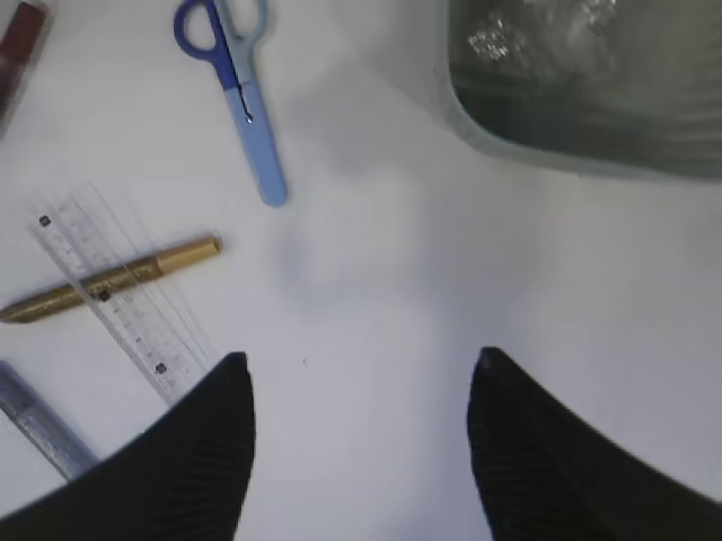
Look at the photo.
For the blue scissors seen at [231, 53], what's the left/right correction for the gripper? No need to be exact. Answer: 0.07 m left, more or less.
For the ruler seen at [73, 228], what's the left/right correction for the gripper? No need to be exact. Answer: 0.16 m left, more or less.
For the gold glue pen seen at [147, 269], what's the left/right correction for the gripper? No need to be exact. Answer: 0.11 m left, more or less.
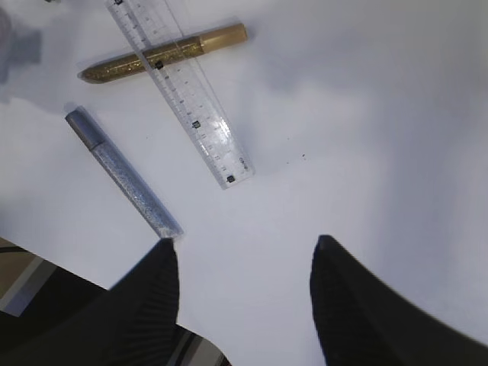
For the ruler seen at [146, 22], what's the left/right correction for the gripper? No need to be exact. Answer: 0.07 m left, more or less.
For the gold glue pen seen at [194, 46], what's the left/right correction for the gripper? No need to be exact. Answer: 0.03 m left, more or less.
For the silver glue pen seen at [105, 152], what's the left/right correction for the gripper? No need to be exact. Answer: 0.10 m left, more or less.
